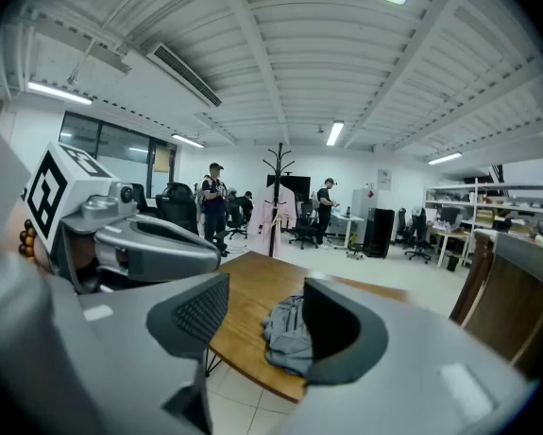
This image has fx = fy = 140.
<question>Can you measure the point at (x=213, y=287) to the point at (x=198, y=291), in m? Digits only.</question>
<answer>0.013</answer>
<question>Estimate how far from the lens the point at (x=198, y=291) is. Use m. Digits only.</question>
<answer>0.067</answer>
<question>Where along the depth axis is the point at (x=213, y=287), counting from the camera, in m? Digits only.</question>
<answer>0.079</answer>
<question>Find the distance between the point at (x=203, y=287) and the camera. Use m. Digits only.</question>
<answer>0.072</answer>
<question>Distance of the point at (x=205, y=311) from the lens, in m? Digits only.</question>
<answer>0.071</answer>
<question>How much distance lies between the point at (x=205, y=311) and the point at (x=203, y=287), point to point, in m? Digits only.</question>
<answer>0.015</answer>
